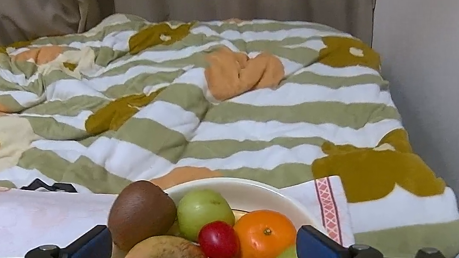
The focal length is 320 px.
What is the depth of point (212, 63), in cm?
82.4
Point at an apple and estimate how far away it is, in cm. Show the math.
Pixel: (201, 208)
Edge pixels: (177, 222), (227, 202)
Span in pixels = √((227 - 177)² + (222 - 202)²) = 54 px
Real span ≈ 4.6 cm
Depth = focal length · real span / span in pixels = 320 · 4.6 / 54 = 27.3 cm
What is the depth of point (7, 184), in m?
0.65
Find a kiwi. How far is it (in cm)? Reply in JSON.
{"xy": [144, 212], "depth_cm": 25.9}
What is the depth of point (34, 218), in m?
0.34
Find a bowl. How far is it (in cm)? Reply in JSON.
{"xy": [245, 196], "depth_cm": 30.8}
